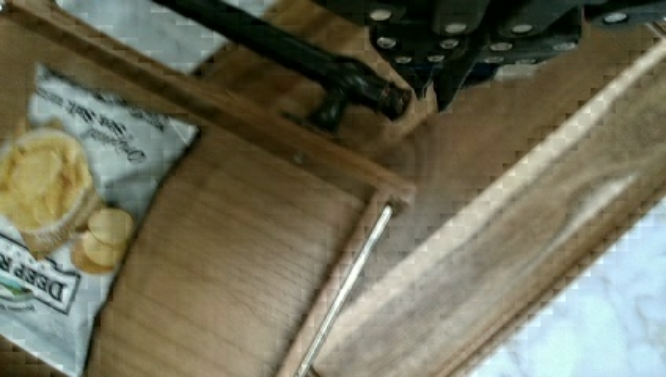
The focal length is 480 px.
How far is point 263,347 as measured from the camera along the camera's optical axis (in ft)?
1.10

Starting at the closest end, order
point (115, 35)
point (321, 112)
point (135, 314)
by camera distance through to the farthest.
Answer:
point (321, 112) < point (135, 314) < point (115, 35)

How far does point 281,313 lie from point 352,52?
8.12 inches

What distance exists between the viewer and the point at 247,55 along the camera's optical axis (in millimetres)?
388

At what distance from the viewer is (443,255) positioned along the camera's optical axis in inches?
14.13

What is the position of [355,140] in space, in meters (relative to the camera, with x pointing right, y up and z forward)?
(0.012, 0.033, 0.374)

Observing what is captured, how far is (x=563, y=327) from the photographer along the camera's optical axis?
0.36 metres

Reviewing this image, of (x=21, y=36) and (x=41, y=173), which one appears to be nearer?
(x=41, y=173)

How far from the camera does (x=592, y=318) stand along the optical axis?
0.36 metres

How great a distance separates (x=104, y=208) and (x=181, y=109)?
0.09 m

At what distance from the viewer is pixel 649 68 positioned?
1.233ft

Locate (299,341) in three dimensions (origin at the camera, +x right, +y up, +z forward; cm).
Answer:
(-2.3, -8.8, 26.9)

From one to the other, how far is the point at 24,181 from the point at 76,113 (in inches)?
2.17

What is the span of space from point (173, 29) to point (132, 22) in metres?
0.04

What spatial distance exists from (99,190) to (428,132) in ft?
0.77

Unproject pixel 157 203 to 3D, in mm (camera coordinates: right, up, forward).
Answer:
(-132, -14, 352)

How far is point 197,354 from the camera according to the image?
0.34 metres

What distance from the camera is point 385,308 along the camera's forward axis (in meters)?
0.35

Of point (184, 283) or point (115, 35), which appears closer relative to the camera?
point (184, 283)

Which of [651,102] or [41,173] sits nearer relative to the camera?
[41,173]

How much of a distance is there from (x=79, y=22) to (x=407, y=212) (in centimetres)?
25.4

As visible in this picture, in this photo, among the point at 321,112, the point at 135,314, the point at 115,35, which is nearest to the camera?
the point at 321,112

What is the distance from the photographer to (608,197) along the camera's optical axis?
36.3 cm
